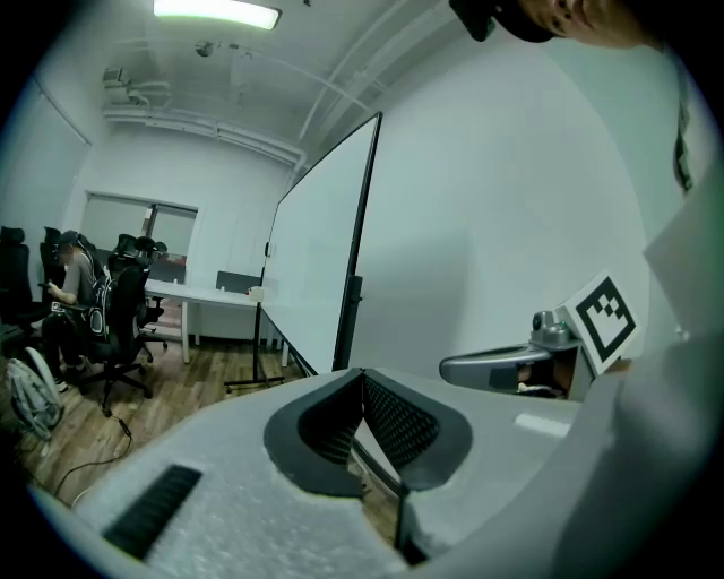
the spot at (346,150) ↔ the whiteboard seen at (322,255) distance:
41.2 centimeters
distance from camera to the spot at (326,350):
45.4 centimeters
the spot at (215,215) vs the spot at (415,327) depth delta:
103.3 centimeters
